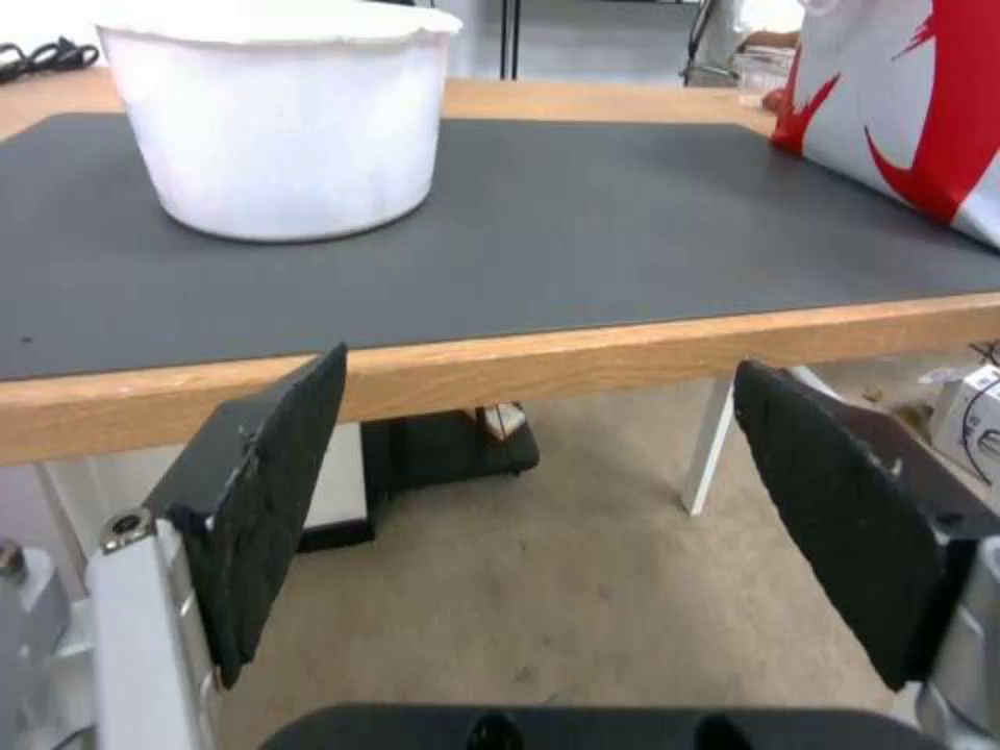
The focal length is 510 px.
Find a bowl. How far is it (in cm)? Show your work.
Position in the image: (282, 126)
Opposite edges: (129, 120), (439, 120)
Apparent size = 439 − 129 = 310 px
Actual size ≈ 18.1 cm
Distance from the camera = focal length × actual size ÷ apparent size = 510 × 18.1 ÷ 310 = 29.8 cm
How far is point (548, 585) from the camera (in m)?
1.10
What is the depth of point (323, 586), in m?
1.07
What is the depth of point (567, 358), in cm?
25.9
